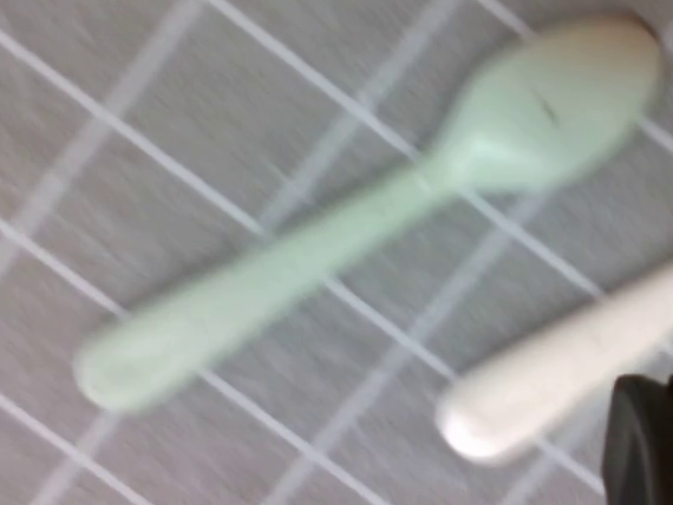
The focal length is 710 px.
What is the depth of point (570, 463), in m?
0.19
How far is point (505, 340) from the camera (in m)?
0.18
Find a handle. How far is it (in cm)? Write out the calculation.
Pixel: (145, 358)
Edge pixels: (86, 394), (432, 177)
Apparent span = sqrt((432 - 86)**2 + (394 - 177)**2) = 408 px
Actual span ~ 10.2 cm
Distance = focal length * actual span / apparent span = 710 * 10.2 / 408 = 17.7 cm
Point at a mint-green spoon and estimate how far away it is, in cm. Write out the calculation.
Pixel: (547, 110)
Edge pixels: (78, 360), (659, 50)
Apparent span = sqrt((659 - 78)**2 + (360 - 50)**2) = 659 px
Actual span ~ 16.1 cm
Distance = focal length * actual span / apparent span = 710 * 16.1 / 659 = 17.3 cm
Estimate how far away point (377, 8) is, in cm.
17.6
